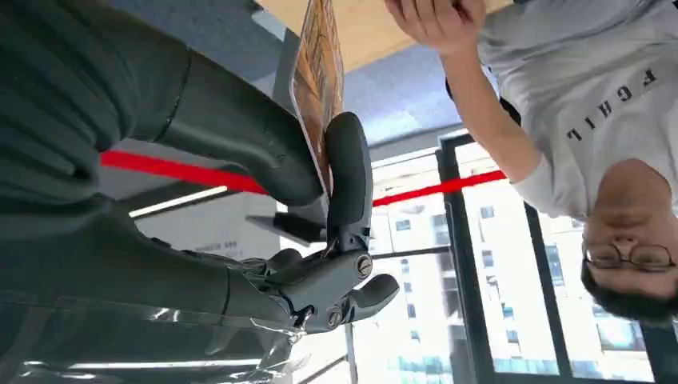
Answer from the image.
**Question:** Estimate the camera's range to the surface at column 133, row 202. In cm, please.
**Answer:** It's roughly 420.3 cm from the lens.

